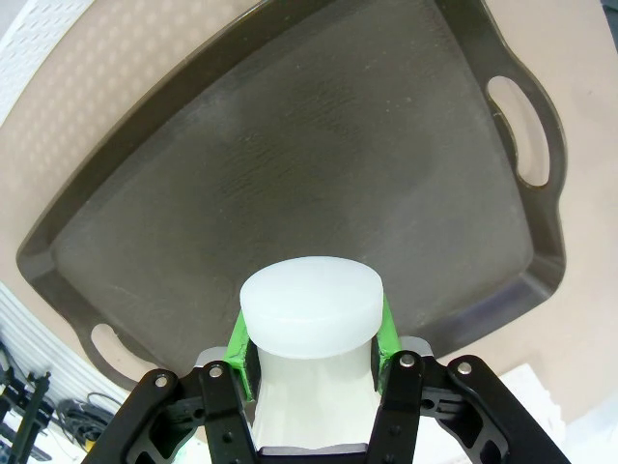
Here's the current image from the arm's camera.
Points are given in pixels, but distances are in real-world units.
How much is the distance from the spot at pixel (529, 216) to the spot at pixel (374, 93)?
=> about 150 mm
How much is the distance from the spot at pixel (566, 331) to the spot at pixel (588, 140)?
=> about 227 mm
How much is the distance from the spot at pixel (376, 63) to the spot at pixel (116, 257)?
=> about 236 mm
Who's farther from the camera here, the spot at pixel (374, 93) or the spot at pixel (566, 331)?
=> the spot at pixel (566, 331)
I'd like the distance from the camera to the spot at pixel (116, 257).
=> about 252 mm
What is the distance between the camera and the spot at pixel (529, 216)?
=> about 229 mm
